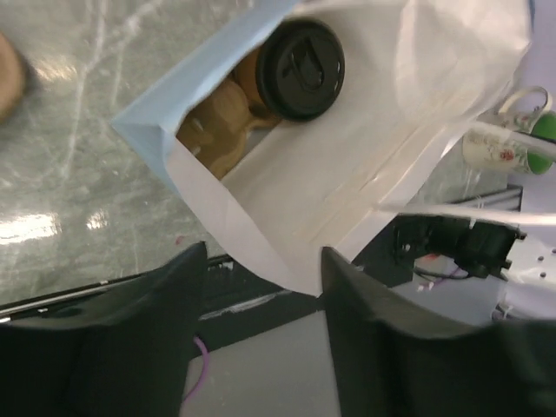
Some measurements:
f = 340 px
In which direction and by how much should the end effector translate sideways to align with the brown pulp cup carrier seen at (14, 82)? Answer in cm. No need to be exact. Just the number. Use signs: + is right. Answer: -20
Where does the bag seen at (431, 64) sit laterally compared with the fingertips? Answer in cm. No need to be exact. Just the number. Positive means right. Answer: +12
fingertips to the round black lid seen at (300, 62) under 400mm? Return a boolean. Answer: true
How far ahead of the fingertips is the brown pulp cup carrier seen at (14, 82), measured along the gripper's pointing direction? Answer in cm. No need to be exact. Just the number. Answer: 15
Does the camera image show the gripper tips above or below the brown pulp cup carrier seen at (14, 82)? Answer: below
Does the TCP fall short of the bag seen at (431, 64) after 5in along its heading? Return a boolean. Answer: true
